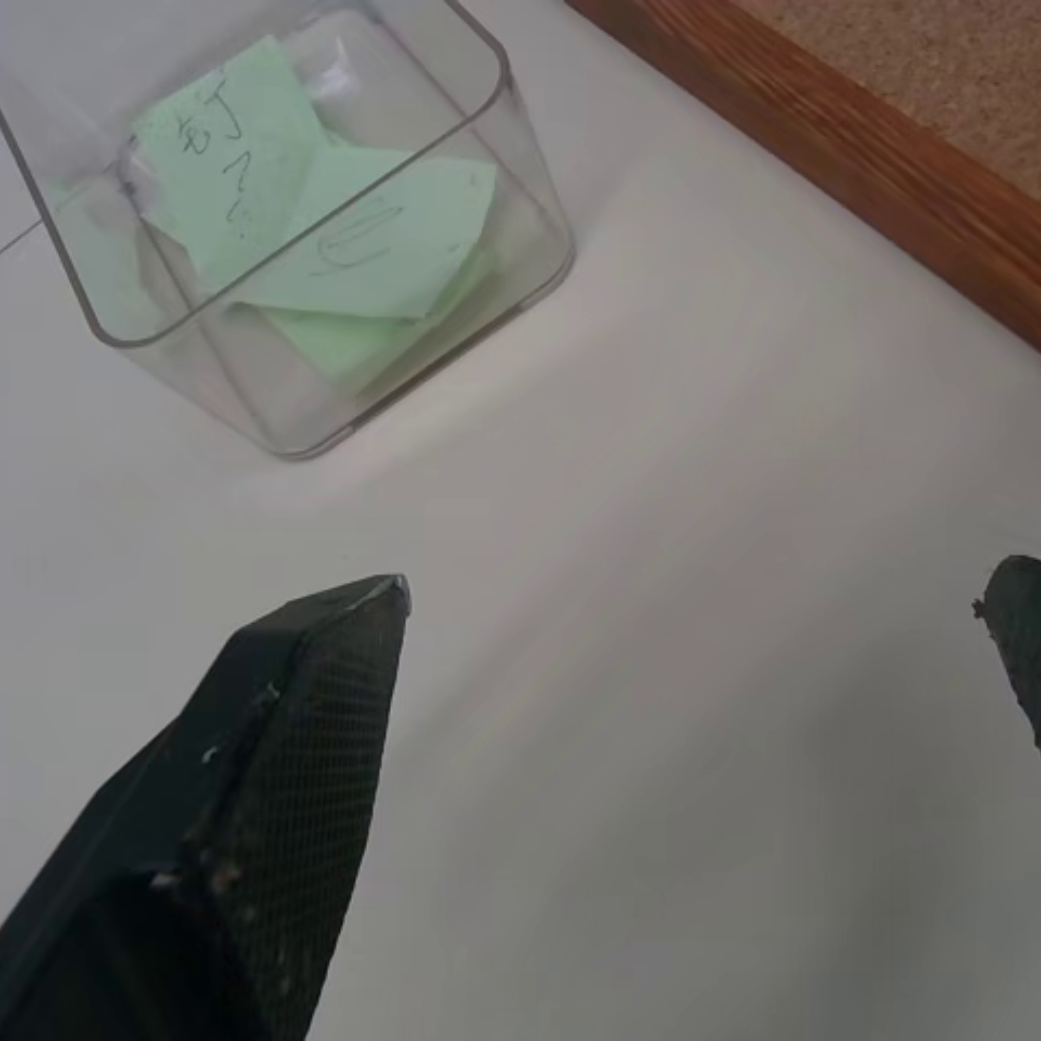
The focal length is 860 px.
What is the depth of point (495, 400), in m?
0.201
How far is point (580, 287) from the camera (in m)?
0.207
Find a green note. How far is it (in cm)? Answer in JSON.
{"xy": [230, 146], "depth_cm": 23.4}
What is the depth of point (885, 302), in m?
0.188
